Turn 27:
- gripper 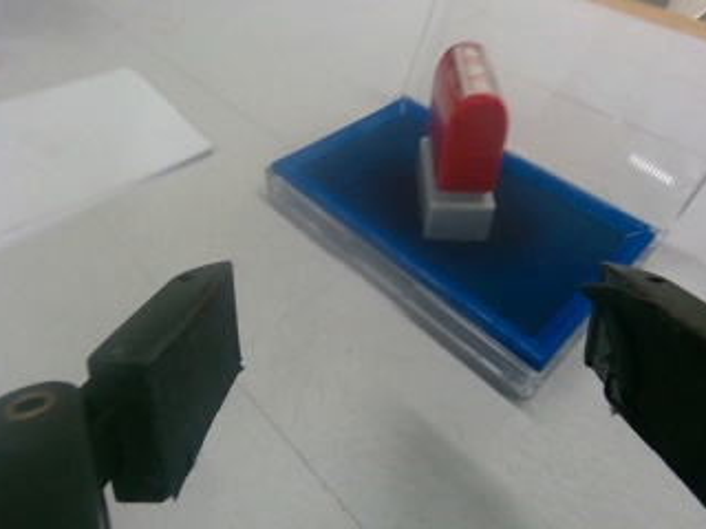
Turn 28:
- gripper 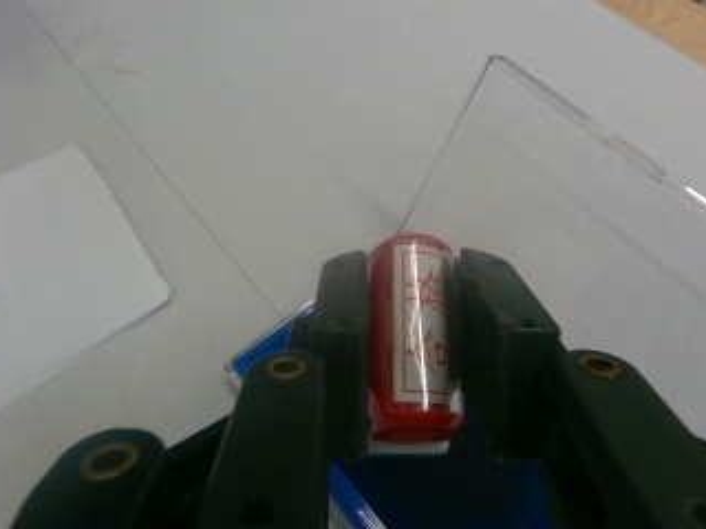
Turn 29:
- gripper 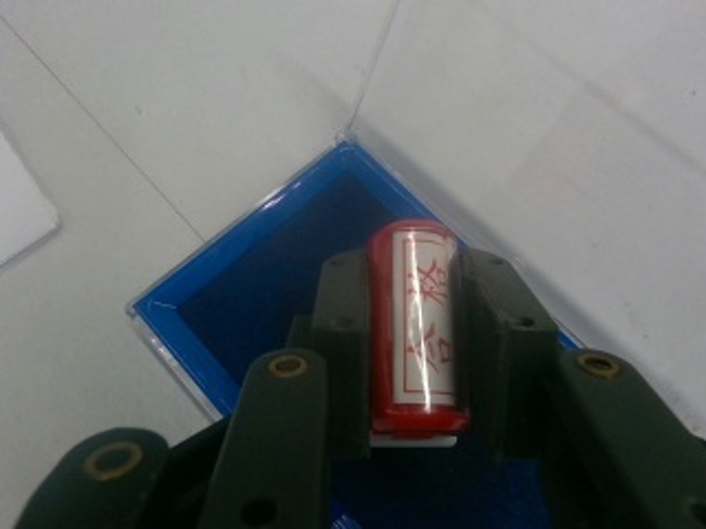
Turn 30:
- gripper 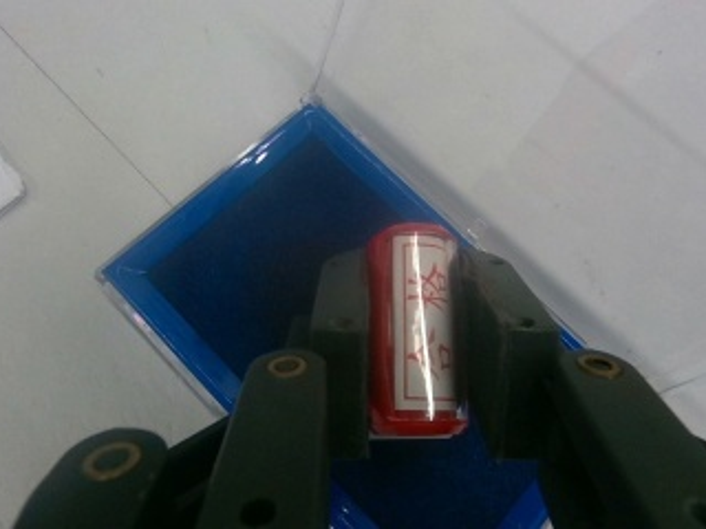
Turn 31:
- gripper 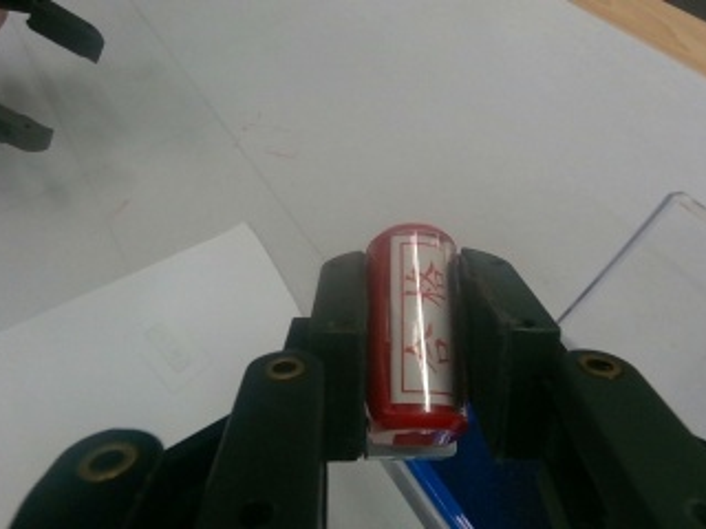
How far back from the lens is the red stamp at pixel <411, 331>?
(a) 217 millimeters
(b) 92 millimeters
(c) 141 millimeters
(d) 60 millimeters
(b)
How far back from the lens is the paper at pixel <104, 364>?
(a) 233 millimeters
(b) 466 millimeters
(a)
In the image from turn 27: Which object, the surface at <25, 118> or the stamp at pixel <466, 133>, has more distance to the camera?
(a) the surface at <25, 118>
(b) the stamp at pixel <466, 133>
(a)
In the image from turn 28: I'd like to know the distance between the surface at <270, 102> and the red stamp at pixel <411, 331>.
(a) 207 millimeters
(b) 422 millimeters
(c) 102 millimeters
(a)
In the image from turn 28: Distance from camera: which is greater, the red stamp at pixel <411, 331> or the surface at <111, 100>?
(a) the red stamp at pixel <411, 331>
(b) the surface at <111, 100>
(b)
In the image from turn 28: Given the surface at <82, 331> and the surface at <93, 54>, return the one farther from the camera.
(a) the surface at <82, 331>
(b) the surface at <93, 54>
(b)
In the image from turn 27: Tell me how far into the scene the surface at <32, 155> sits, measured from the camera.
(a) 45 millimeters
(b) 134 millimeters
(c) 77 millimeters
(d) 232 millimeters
(d)
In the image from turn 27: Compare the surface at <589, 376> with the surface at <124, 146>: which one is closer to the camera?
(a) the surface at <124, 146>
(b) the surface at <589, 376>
(b)
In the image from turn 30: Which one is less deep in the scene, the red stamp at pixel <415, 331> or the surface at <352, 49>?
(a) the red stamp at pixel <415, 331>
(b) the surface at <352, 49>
(a)
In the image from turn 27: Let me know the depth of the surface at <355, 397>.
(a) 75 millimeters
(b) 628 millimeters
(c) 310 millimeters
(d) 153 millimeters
(d)
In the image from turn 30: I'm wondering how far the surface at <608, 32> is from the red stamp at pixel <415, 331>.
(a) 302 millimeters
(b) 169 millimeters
(b)
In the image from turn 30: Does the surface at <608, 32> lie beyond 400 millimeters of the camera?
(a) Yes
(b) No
(b)
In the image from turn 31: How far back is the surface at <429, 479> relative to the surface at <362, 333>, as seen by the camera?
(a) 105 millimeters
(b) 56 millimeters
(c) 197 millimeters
(a)
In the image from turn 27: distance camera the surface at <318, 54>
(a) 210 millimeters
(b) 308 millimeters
(b)
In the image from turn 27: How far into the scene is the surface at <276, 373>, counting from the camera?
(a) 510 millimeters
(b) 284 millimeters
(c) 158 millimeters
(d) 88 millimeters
(c)
